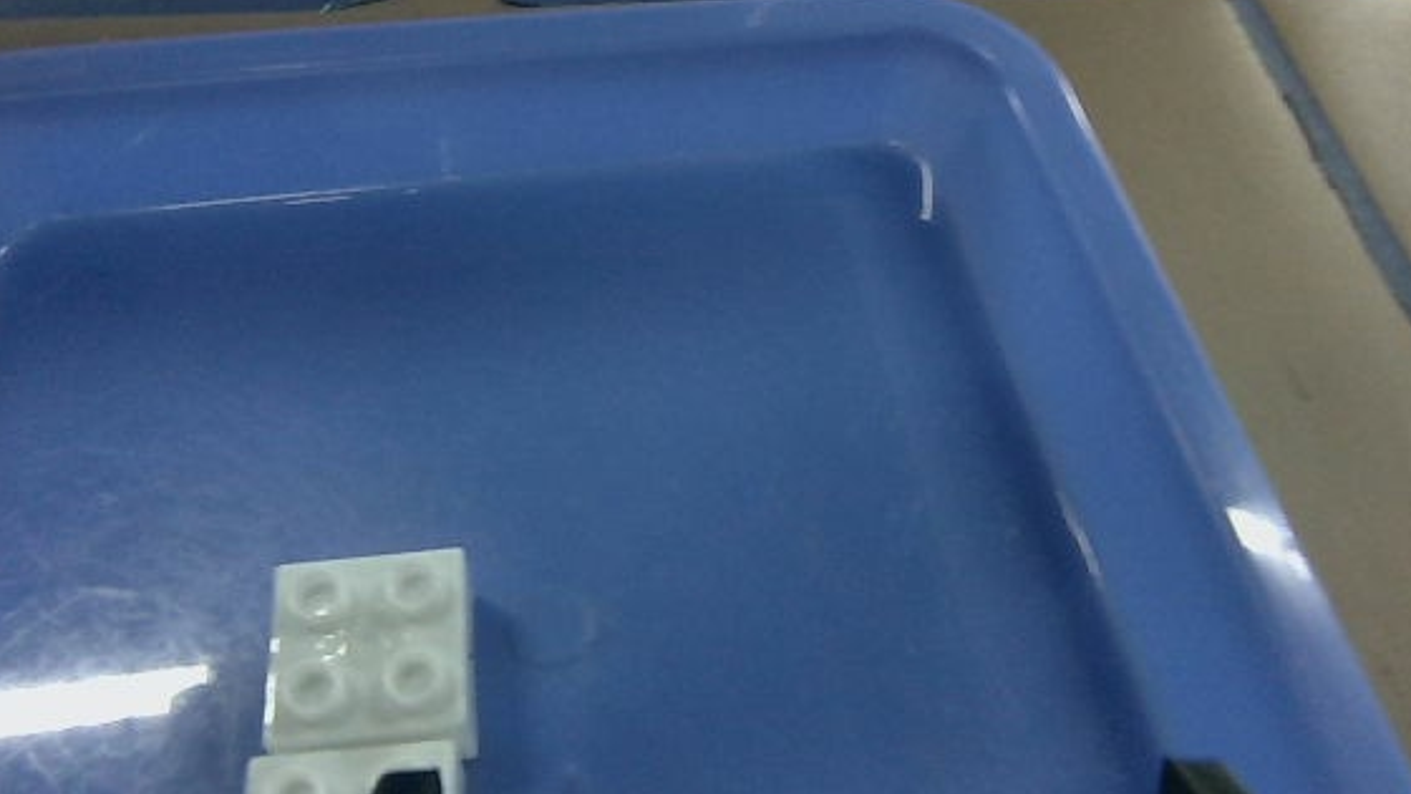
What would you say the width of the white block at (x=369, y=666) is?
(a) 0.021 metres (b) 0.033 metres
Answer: b
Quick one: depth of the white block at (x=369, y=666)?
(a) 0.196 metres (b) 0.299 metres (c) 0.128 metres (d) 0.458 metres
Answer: a
